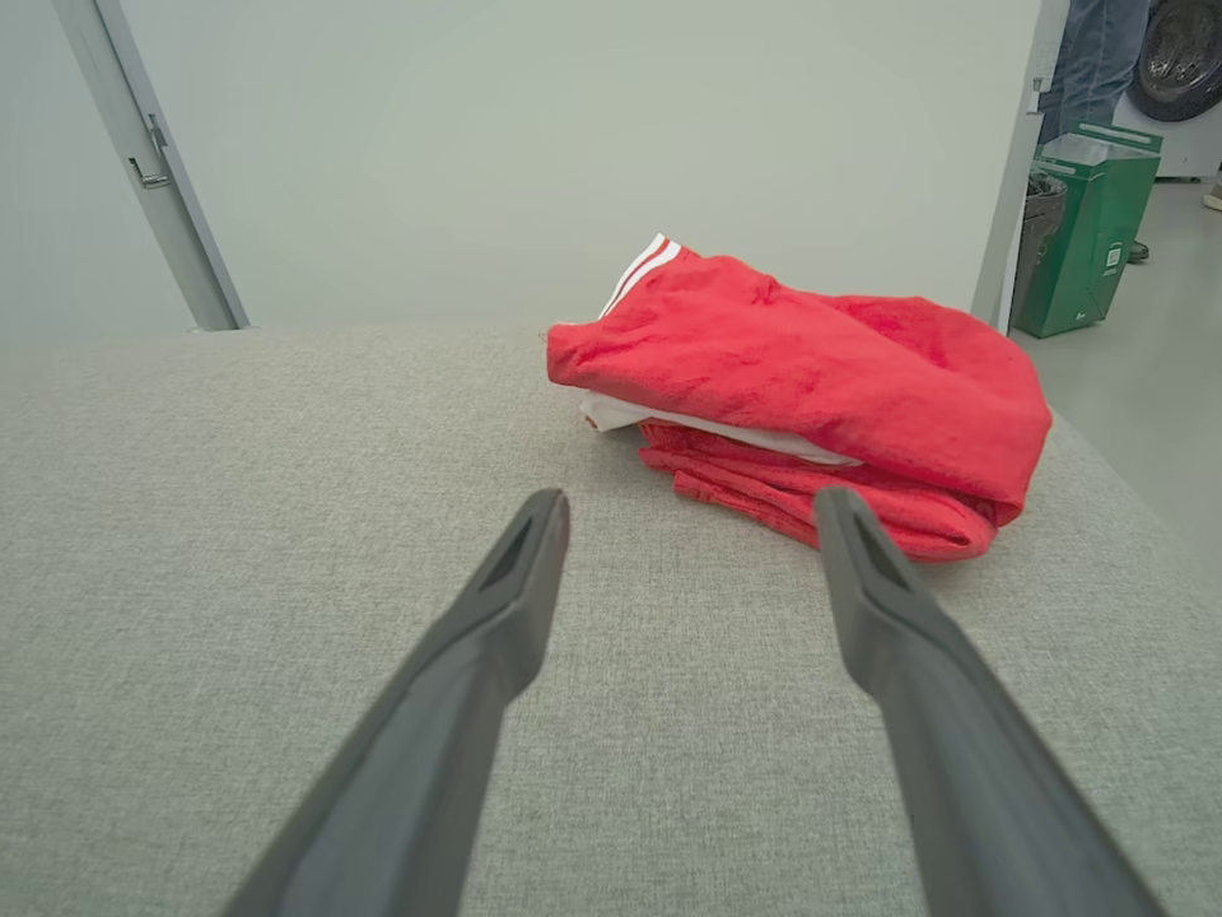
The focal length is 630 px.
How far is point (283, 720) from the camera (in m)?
0.204
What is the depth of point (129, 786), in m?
0.190
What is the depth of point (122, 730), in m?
0.202
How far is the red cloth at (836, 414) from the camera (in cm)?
24.8
